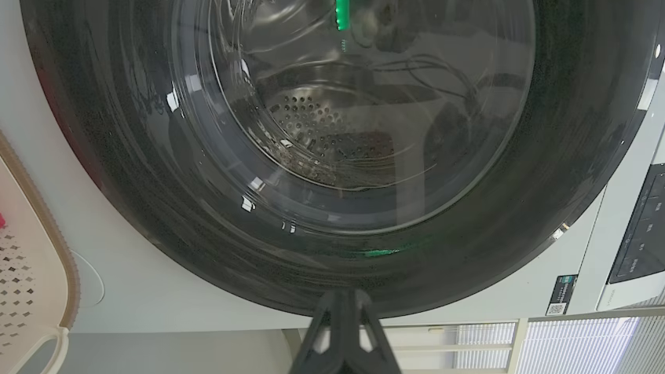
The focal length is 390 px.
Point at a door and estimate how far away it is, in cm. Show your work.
Pixel: (89, 141)
Edges: (67, 138), (633, 138)
Size in the image = 633 − 67 = 566 px
Real size ≈ 47.3 cm
Distance from the camera = focal length × real size / size in the image = 390 × 47.3 / 566 = 32.6 cm
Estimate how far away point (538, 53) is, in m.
0.308
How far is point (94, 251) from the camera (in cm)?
43.0
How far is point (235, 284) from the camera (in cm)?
40.1
